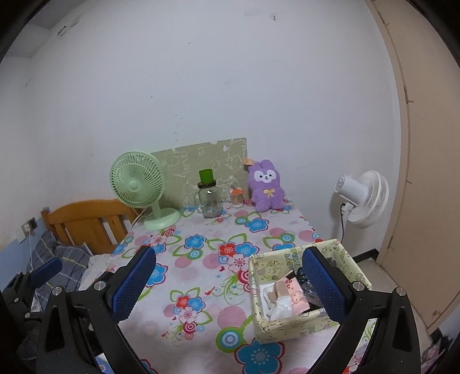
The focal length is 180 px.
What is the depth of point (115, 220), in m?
0.82
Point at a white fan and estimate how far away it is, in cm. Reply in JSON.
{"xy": [366, 195], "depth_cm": 63.2}
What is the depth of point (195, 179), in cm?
79.5
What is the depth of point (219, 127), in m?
0.72
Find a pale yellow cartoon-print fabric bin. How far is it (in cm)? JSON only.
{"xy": [267, 268], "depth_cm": 33.5}
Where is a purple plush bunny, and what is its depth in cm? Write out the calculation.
Location: (264, 177)
Edge pixels: (251, 190), (279, 182)
Size in the image = √((279 − 251)² + (190 − 182)²) = 29 px
True size ≈ 12.0 cm
Distance from the camera = focal length × true size / size in the image = 180 × 12.0 / 29 = 74.5 cm
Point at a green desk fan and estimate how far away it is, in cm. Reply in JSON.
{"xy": [136, 174], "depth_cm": 54.1}
